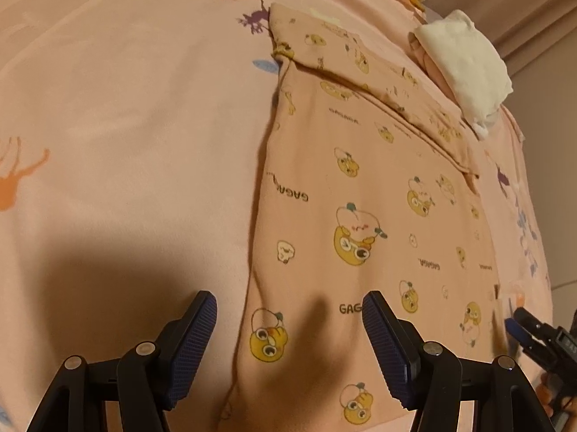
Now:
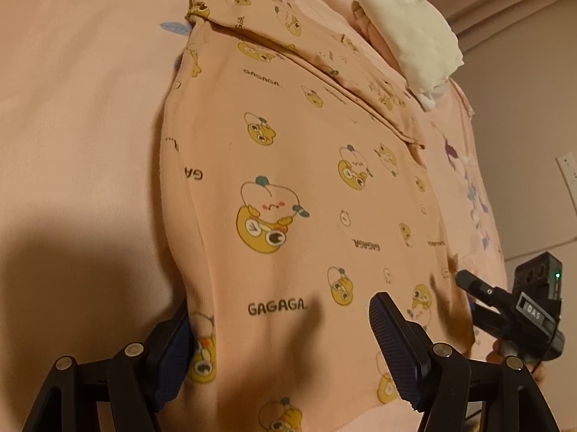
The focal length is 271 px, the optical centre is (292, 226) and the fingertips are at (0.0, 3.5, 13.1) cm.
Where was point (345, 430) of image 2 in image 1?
[401, 419]
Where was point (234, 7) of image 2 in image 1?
[312, 47]
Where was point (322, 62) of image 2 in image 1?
[390, 99]
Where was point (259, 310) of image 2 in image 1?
[348, 310]
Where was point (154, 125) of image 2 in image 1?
[258, 153]
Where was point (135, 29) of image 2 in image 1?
[231, 65]
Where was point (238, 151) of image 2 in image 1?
[332, 181]
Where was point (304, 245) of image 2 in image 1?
[383, 261]
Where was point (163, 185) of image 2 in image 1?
[275, 206]
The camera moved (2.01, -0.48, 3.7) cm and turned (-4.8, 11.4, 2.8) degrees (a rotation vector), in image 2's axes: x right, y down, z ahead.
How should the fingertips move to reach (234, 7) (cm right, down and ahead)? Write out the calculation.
In image 1: (312, 47)
Lens distortion: too large to triangulate
Estimated depth ≈ 19.0 cm
Right of the camera ≈ -5.5 cm
Down from the camera ≈ -20.8 cm
From the fingertips = (right, down, depth) − fingertips = (-5.5, -20.8, 19.0) − (0.0, 3.5, 13.1) = (-5.5, -24.3, 5.9) cm
Between the fingers? no
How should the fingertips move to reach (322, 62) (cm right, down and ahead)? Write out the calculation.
In image 1: (390, 99)
Lens distortion: too large to triangulate
Estimated depth ≈ 25.3 cm
Right of the camera ≈ 3.2 cm
Down from the camera ≈ -17.6 cm
From the fingertips = (right, down, depth) − fingertips = (3.2, -17.6, 25.3) − (0.0, 3.5, 13.1) = (3.2, -21.1, 12.2) cm
Between the fingers? no
